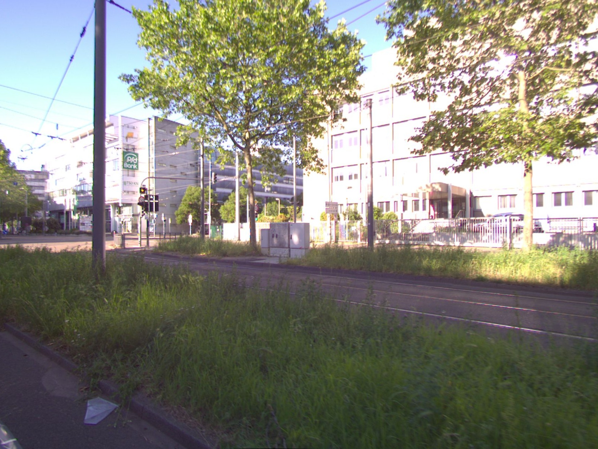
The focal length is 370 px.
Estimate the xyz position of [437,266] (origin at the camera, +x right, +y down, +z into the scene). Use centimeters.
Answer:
(396, 117, 1105)

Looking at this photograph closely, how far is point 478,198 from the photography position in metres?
43.4

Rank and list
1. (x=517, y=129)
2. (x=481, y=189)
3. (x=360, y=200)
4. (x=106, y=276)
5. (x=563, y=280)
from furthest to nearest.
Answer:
1. (x=360, y=200)
2. (x=481, y=189)
3. (x=517, y=129)
4. (x=563, y=280)
5. (x=106, y=276)

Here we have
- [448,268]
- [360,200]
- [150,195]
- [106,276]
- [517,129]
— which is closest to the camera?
[106,276]

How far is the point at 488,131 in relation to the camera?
13568 millimetres

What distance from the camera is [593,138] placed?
10.4 meters

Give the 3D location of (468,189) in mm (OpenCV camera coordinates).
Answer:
(18289, -3665, 41697)

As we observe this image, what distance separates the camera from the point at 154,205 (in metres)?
24.6

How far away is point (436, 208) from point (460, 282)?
3756 cm

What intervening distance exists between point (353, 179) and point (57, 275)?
4907 centimetres

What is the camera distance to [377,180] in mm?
50541

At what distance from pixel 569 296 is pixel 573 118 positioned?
6593 mm

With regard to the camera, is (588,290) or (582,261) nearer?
(588,290)

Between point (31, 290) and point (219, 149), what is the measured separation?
54.7 feet

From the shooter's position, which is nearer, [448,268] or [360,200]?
[448,268]

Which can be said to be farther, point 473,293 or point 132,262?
point 473,293

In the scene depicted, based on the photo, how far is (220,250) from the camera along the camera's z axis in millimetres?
18226

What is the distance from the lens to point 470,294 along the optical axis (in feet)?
28.0

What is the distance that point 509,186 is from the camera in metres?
40.9

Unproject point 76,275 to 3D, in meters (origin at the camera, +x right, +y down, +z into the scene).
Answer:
(-3.93, 0.89, 6.34)

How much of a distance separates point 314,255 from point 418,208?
133 ft

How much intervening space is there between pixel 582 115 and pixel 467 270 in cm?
518

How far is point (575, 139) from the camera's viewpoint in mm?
11363
